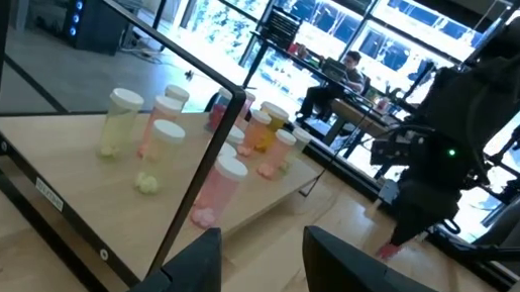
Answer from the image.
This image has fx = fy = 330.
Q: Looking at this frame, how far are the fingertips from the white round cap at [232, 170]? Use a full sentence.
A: From the fingertips, the distance to the white round cap at [232, 170] comes to 15.6cm.
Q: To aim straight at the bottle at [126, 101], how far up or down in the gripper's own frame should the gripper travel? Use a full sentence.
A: In the end effector's frame, the bottle at [126, 101]'s up/down displacement from the approach line is 2.7cm up.
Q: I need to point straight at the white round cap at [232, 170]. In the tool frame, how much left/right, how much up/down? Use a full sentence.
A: To line the gripper up with the white round cap at [232, 170] in its own frame, it should move 1.1cm left and 2.3cm down.
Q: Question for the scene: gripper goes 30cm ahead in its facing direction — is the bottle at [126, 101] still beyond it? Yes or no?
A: no
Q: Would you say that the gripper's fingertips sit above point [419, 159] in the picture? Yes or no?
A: No.
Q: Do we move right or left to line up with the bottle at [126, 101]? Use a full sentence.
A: From the hand's current position, the bottle at [126, 101] is to the left.
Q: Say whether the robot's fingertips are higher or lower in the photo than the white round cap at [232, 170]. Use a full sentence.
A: The robot's fingertips are lower in the photo.
